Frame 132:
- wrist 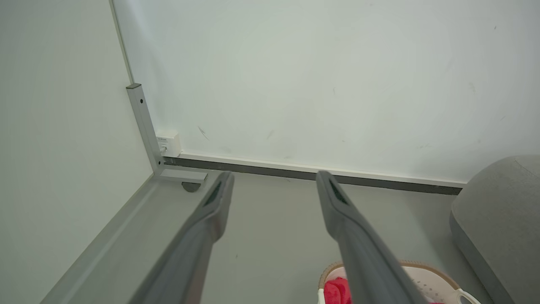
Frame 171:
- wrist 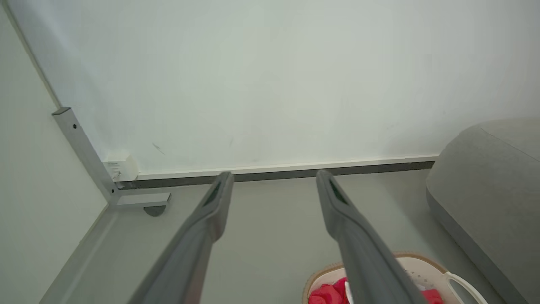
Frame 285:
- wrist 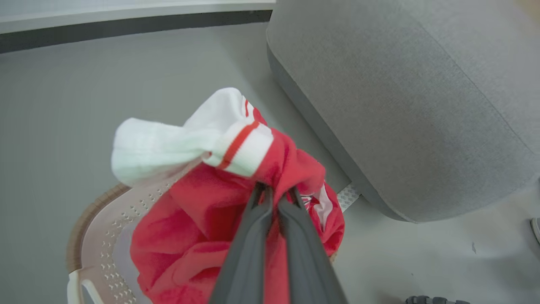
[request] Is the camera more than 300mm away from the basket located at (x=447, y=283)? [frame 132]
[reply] yep
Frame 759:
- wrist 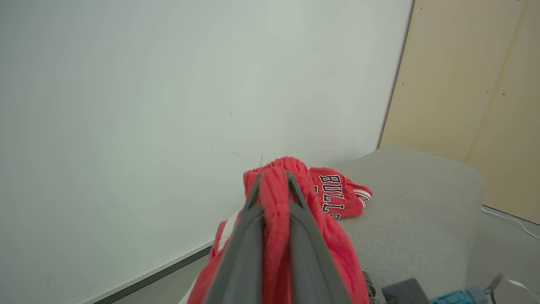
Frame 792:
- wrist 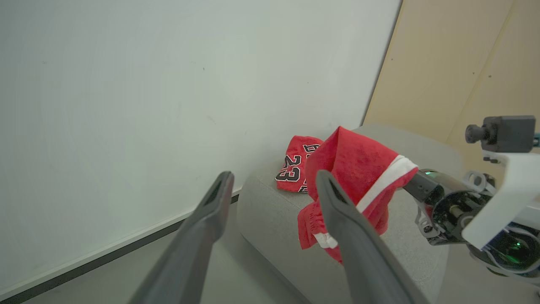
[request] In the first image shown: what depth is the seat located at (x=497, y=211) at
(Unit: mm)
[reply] 476
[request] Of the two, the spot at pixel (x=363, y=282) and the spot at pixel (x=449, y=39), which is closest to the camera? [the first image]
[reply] spot at pixel (x=363, y=282)
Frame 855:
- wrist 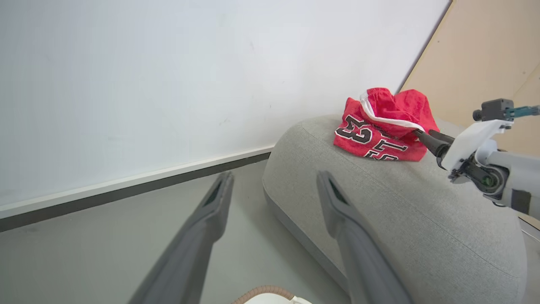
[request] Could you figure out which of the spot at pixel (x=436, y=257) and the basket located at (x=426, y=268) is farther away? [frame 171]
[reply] spot at pixel (x=436, y=257)
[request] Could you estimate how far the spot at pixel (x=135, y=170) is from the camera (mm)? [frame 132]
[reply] 640
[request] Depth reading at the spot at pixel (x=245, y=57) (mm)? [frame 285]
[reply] 609
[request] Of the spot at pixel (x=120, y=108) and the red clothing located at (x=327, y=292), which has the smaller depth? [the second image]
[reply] red clothing located at (x=327, y=292)
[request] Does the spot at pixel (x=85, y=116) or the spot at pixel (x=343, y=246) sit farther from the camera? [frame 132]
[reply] spot at pixel (x=85, y=116)
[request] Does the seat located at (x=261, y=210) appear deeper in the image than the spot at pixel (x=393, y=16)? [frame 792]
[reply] nope
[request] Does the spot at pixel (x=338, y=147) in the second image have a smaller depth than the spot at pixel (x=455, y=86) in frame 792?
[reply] yep
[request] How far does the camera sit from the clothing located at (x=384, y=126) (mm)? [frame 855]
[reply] 420
